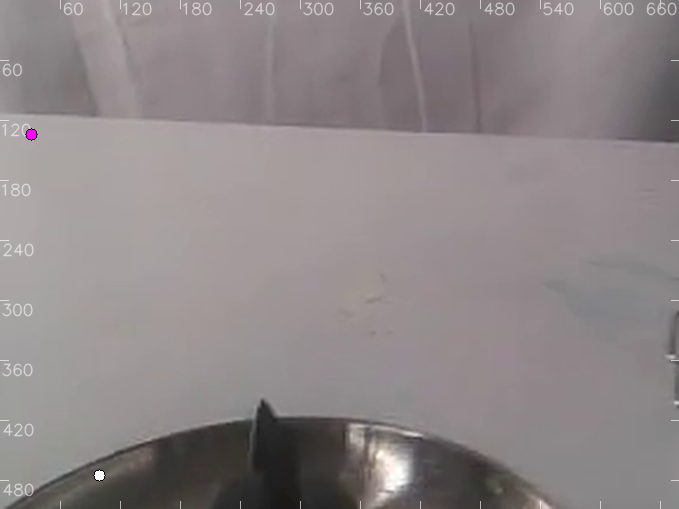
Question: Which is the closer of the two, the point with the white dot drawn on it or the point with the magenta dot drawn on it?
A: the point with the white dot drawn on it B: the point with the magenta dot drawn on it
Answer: A

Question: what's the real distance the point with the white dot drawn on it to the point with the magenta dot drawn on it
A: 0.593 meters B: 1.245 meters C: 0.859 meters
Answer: A

